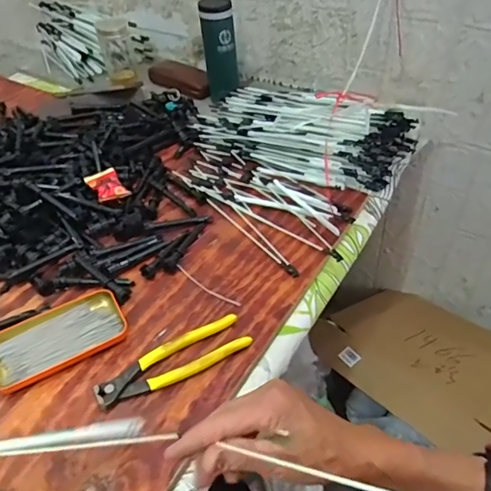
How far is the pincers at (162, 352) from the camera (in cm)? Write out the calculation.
Edges: (97, 403), (233, 313)
Real span ≈ 17.4 cm
Apparent span = √((233 - 97)² + (403 - 313)²) = 163 px
Focal length ≈ 480 px
Depth = focal length × real span / apparent span = 480 × 17.4 / 163 = 51.2 cm
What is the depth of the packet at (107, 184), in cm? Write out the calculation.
Edges: (83, 178), (131, 193)
Real span ≈ 7.2 cm
Apparent span = √((131 - 83)² + (193 - 178)²) = 50 px
Depth = focal length × real span / apparent span = 480 × 7.2 / 50 = 69.1 cm
